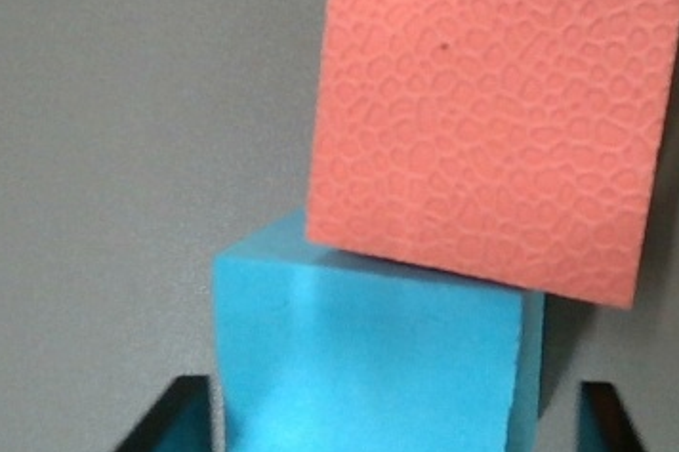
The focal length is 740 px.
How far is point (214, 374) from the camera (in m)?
0.21
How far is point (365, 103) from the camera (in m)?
0.14
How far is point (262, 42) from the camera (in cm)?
19.1
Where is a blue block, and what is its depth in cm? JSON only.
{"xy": [382, 380], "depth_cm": 13.6}
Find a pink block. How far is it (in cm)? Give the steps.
Position in the image: (496, 73)
Edges: (321, 75), (660, 128)
Apparent size = sqrt((660 - 321)**2 + (128 - 75)**2) = 343 px
Physical size ~ 6.1 cm
Distance = focal length * physical size / apparent size = 740 * 6.1 / 343 = 13.2 cm
